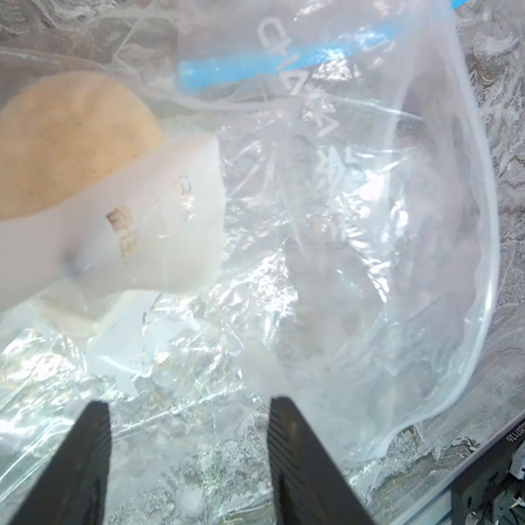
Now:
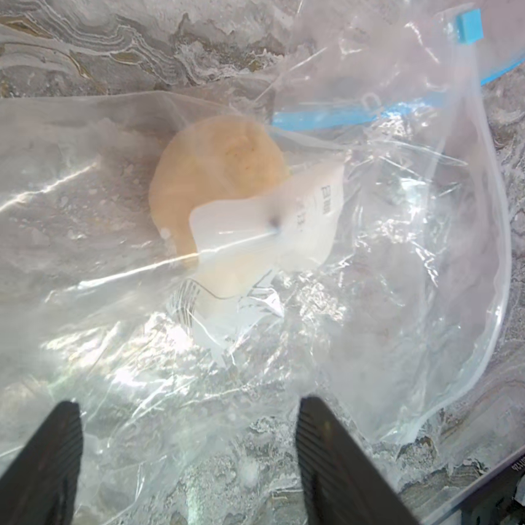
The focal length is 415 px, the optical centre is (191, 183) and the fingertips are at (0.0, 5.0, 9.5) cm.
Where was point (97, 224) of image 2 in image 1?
out of view
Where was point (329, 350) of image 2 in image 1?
[281, 351]
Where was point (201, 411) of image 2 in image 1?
[120, 445]
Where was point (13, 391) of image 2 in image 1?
out of view
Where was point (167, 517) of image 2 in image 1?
out of view
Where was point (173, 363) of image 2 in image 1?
[69, 396]
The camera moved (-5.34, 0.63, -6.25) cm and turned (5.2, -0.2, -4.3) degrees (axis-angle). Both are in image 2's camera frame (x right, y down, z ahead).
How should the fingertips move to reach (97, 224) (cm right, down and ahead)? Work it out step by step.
Match in image 1: out of view, so can't triangulate
Depth: about 22.4 cm
Right of the camera = (x - centre x) * depth / focal length = (97 - 191) * 22.4 / 415 = -5.1 cm
Down from the camera = (y - centre y) * depth / focal length = (224 - 183) * 22.4 / 415 = 2.2 cm
From the fingertips = (right, down, depth) - fingertips = (-5.1, 2.2, 22.4) - (0.0, 5.0, 9.5) = (-5.1, -2.8, 12.9) cm
Would the fingertips close on that exact spot? no
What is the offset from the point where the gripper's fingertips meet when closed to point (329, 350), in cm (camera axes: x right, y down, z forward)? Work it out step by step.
Match in image 1: (281, 351)
Lens distortion: small
Corrected for the turn = (281, 351) rotated by (-5.2, 0.2, 4.3) degrees = (272, 404)
Parallax in x = 272 - 329 = -57 px
Pixels from centre = 272 - 191 = 81 px
Depth = (focal length * move right - pixels from centre * move ahead) / parallax = (415 * (-5.34) - 81 * (-6.25)) / (-57) = (-2216.1 - (-506.25)) / (-57) = -1709.85 / (-57) = 30.0 cm
Right of the camera: about 10.0 cm
Down from the camera: about 11.4 cm
From the fingertips = (right, down, depth) - fingertips = (10.0, 11.4, 30.0) - (0.0, 5.0, 9.5) = (10.0, 6.4, 20.5) cm
Would the fingertips close on that exact spot? no
